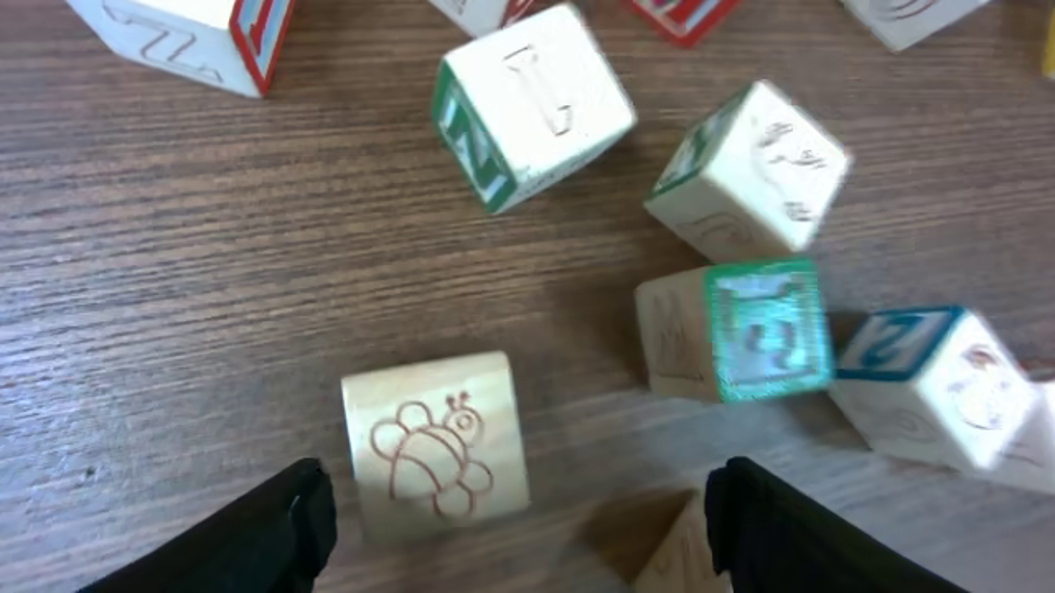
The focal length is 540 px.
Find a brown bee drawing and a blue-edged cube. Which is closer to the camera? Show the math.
Brown bee drawing: at (432, 448), depth ≈ 9.8 cm
Blue-edged cube: at (923, 371), depth ≈ 12.9 cm
Depths: 9.8 < 12.9
Closer: brown bee drawing
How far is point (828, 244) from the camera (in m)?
0.164
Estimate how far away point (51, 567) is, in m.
0.106
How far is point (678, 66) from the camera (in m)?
0.156
